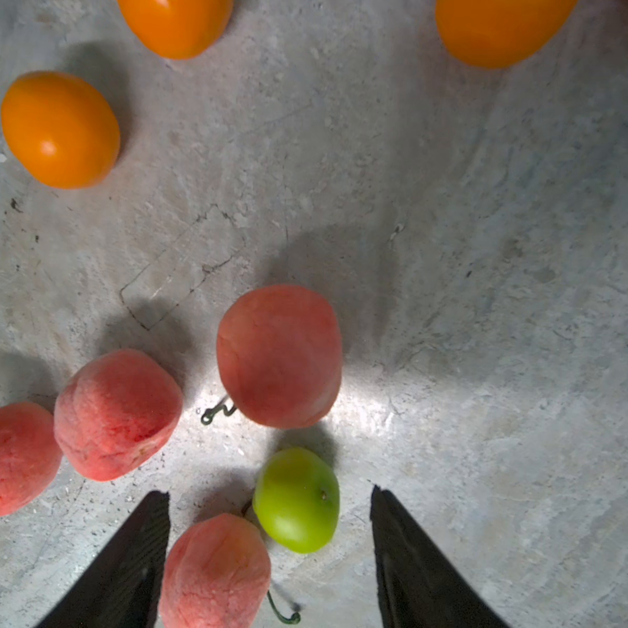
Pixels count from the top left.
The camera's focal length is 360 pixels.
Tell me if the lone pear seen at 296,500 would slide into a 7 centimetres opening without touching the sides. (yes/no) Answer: yes
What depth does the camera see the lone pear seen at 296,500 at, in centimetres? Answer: 12.1 centimetres
